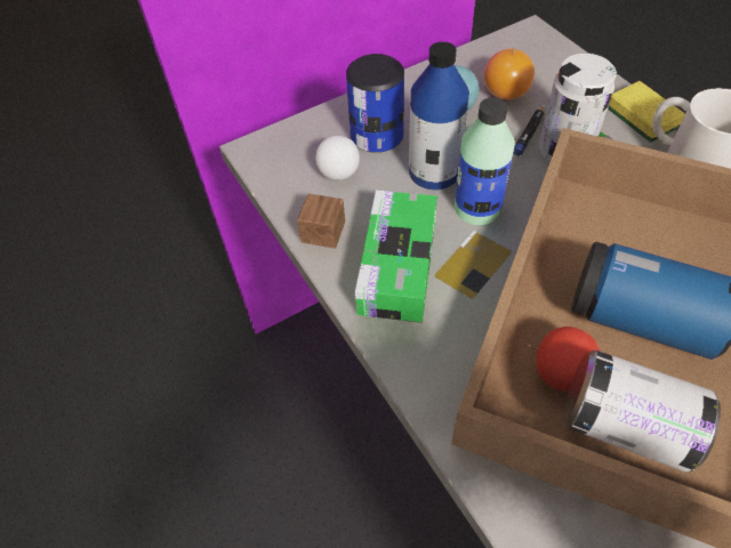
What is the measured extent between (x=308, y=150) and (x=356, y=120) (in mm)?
86

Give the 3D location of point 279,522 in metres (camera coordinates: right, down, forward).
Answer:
(-0.178, 0.512, 1.316)

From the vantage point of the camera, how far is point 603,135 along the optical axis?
85.8 centimetres

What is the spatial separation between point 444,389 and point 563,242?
24.4 cm

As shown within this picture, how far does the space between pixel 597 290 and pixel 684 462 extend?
0.599ft

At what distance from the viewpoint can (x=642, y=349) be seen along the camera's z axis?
2.220 ft

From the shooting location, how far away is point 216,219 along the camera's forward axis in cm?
123.4

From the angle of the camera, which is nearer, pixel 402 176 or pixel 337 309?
pixel 337 309

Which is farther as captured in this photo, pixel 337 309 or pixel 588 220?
pixel 588 220

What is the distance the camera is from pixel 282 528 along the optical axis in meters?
1.309

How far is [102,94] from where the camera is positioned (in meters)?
2.156

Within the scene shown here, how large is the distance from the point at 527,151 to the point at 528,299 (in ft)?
0.798

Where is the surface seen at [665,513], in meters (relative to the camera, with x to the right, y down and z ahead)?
(0.259, 0.207, 0.551)

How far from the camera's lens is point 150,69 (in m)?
2.227

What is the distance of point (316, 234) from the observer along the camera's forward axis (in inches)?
29.93

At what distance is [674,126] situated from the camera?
86.3 cm

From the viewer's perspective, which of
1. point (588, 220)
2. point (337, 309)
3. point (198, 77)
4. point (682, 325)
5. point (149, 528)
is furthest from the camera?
point (149, 528)

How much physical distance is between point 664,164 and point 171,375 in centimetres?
118.3

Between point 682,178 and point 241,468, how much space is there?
1048 mm

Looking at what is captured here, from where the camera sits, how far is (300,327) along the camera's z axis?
158.9 cm

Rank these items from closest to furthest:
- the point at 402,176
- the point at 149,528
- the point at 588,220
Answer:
the point at 588,220 → the point at 402,176 → the point at 149,528

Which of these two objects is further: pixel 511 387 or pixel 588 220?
pixel 588 220

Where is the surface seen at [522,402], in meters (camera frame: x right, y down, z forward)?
(0.159, 0.130, 0.647)
